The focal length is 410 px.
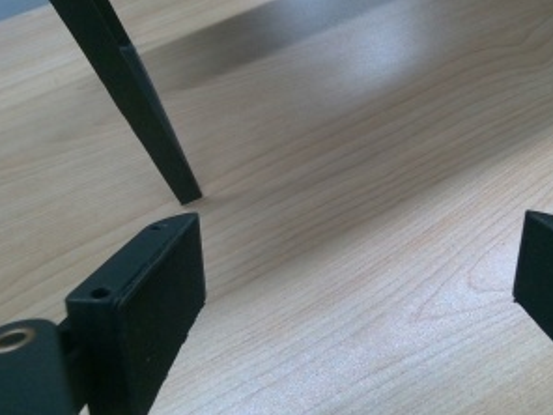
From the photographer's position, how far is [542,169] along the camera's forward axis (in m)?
0.241

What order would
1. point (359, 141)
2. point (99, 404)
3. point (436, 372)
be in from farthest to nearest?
1. point (359, 141)
2. point (436, 372)
3. point (99, 404)

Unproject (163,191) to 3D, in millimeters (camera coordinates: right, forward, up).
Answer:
(-80, 301, 11)

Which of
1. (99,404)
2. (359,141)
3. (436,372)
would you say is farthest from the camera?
(359,141)

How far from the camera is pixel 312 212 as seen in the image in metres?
0.262

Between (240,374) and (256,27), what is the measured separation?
33.0 cm

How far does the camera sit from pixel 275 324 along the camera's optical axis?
22.3 centimetres

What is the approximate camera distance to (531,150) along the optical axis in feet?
0.823

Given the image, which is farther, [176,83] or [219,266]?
[176,83]

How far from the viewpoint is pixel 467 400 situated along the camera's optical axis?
7.04 inches

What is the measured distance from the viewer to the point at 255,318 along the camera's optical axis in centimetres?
22.8

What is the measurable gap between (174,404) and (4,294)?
0.478 ft

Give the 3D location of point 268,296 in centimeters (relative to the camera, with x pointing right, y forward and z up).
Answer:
(-0.4, 23.4, -5.1)

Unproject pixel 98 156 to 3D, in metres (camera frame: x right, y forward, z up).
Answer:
(-0.141, 0.340, 0.041)

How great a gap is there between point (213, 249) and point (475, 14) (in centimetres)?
31.0

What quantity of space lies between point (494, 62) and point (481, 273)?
19.0cm

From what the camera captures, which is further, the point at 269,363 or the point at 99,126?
the point at 99,126

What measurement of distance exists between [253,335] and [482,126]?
208mm

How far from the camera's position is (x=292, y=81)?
13.59 inches

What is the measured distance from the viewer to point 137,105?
23.0cm

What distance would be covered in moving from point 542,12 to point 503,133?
0.159 m

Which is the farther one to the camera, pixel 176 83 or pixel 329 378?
pixel 176 83

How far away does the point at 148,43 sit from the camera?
1.413 ft
